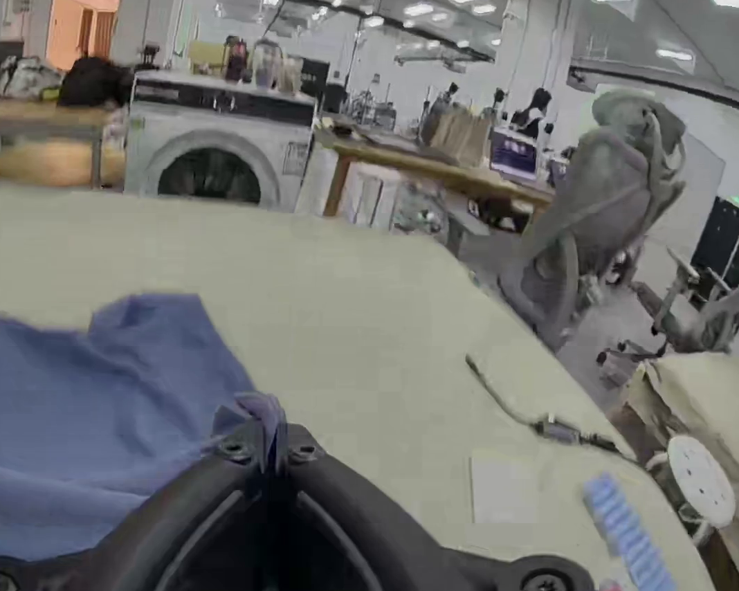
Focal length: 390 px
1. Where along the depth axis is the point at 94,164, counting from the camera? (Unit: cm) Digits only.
101.4
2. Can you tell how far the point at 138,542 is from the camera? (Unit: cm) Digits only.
5.7
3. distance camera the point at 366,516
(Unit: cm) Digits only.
7.3
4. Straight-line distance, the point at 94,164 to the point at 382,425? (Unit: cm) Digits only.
122.1
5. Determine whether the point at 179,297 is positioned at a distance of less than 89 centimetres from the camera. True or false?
True.
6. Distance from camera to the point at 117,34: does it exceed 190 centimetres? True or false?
True.
